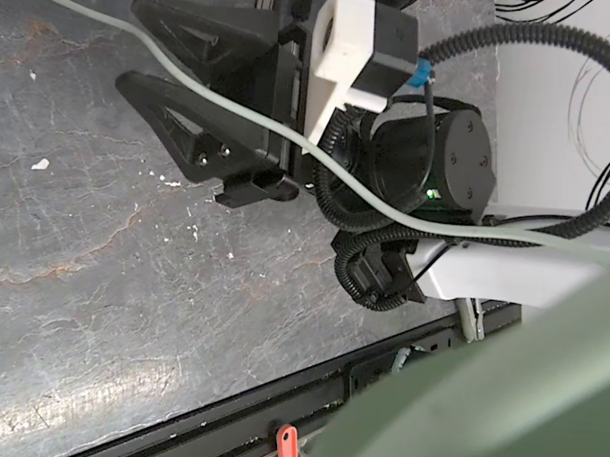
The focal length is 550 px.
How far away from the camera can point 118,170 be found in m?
0.40

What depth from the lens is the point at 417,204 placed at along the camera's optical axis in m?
0.34

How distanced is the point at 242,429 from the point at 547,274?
28.8cm

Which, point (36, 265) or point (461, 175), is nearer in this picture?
point (461, 175)

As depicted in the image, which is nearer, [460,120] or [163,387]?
[460,120]

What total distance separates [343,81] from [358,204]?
125 millimetres

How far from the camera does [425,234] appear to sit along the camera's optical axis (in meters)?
0.37

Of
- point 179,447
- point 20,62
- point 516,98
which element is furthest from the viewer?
point 516,98

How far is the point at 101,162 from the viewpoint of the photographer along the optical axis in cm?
38.8

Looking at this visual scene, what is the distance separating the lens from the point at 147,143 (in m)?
0.41

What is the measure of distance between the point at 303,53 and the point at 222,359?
0.25 m

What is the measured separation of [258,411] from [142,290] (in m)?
0.16

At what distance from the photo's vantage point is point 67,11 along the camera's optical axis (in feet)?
1.21

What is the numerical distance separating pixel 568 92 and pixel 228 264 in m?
0.58

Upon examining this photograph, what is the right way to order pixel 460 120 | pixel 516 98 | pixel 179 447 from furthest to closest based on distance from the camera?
pixel 516 98, pixel 179 447, pixel 460 120

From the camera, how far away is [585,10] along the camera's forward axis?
75.4 centimetres

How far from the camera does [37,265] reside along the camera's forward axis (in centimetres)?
36.1

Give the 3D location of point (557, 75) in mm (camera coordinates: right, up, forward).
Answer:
(363, 205, 785)

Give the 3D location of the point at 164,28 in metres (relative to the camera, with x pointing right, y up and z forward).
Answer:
(-0.080, 0.106, 0.307)

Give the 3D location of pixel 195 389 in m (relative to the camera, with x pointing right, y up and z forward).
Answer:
(-0.090, -0.124, 0.448)

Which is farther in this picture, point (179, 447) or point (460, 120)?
point (179, 447)

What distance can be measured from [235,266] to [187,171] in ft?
0.53

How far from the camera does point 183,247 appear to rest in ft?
1.43
